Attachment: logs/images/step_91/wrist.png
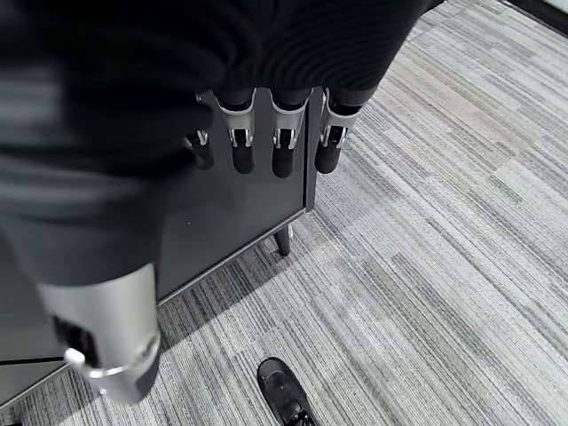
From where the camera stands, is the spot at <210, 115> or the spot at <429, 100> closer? spot at <210, 115>
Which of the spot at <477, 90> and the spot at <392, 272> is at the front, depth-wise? spot at <392, 272>
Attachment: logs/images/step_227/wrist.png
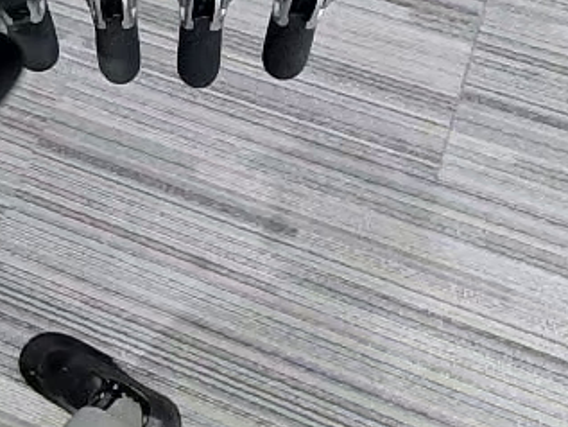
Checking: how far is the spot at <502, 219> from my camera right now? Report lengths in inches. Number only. 27.0
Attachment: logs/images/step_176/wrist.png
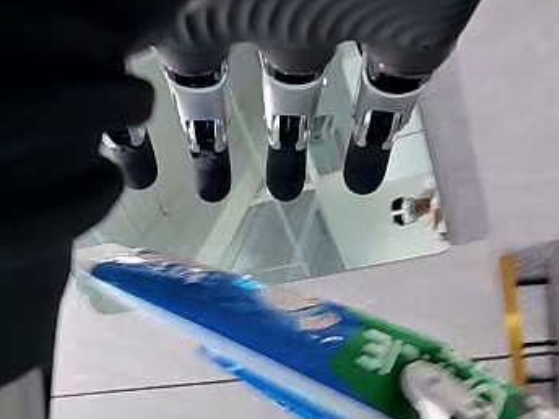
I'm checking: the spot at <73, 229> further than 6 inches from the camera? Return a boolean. false
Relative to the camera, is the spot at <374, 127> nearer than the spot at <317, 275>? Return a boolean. true
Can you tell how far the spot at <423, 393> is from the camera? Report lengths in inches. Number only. 8.9
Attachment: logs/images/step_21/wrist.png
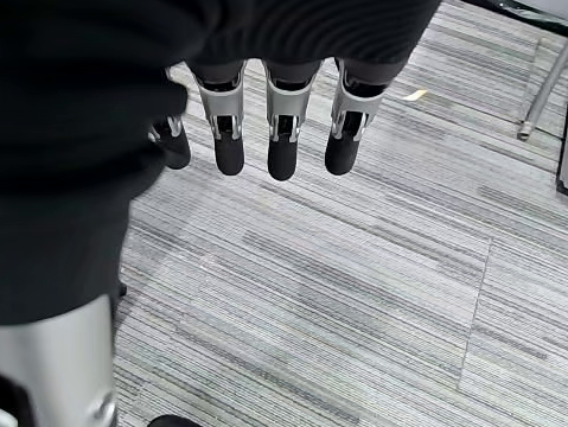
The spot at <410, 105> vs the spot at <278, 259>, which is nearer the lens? spot at <278, 259>
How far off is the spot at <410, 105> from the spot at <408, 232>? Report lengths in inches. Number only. 12.9
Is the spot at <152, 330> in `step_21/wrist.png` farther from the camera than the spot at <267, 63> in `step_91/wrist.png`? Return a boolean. true
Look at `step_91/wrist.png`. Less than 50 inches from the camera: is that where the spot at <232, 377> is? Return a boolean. true
